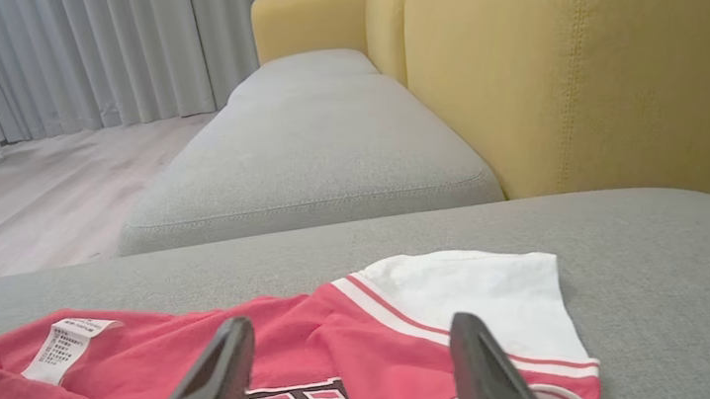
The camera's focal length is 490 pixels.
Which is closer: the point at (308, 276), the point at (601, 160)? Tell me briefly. Looks like the point at (308, 276).
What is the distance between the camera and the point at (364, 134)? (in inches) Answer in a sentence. It's 34.3 inches away.
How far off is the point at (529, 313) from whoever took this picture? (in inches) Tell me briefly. 11.1 inches.
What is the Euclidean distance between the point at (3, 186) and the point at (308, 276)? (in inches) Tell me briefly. Best guess: 112.3 inches.
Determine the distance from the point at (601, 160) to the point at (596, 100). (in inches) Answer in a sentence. I get 2.9 inches.
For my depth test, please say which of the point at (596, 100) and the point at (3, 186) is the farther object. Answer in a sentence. The point at (3, 186) is the farther one.
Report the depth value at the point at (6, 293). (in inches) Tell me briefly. Roughly 16.2 inches from the viewpoint.
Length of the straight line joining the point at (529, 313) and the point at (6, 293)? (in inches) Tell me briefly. approx 17.0 inches
